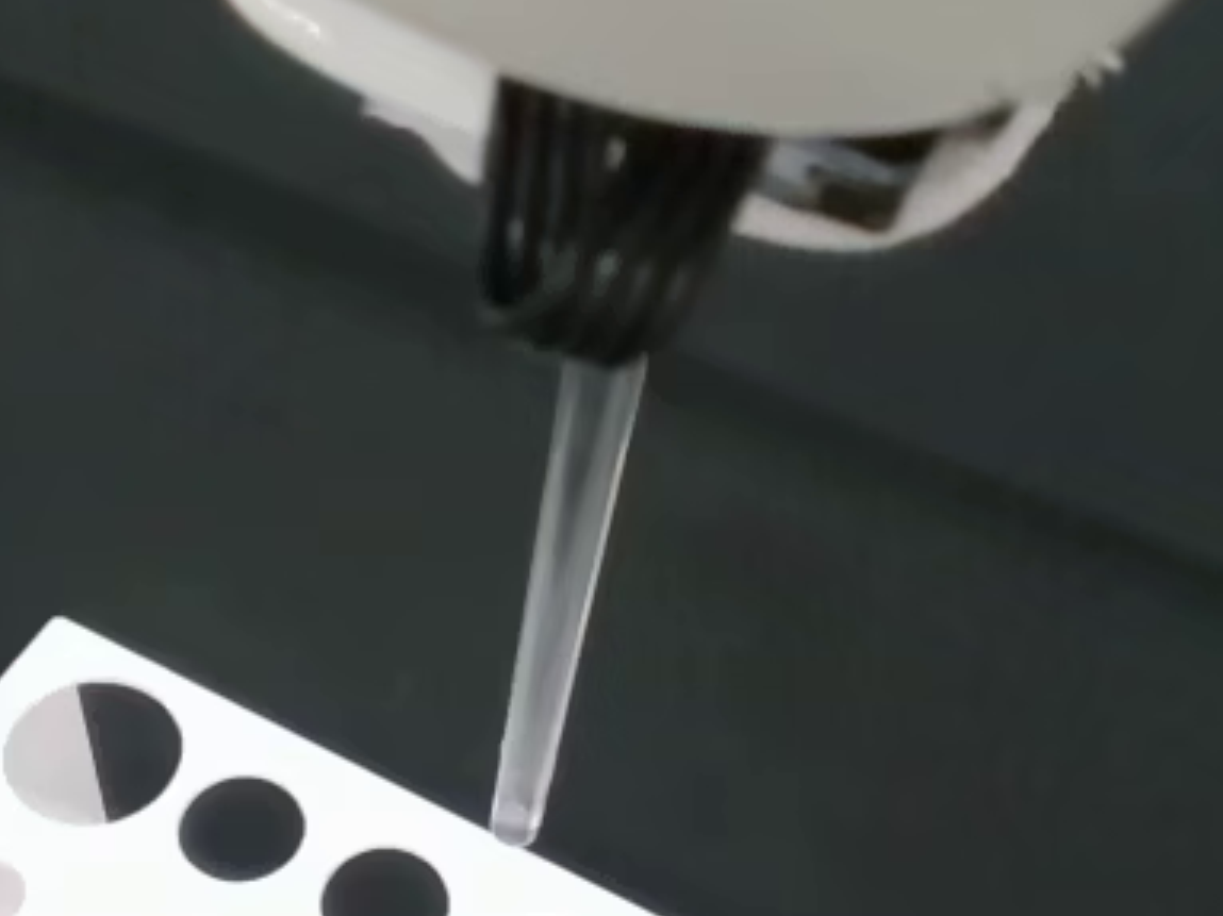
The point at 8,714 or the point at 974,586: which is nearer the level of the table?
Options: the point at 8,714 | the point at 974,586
the point at 974,586
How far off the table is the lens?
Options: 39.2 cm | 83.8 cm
39.2 cm
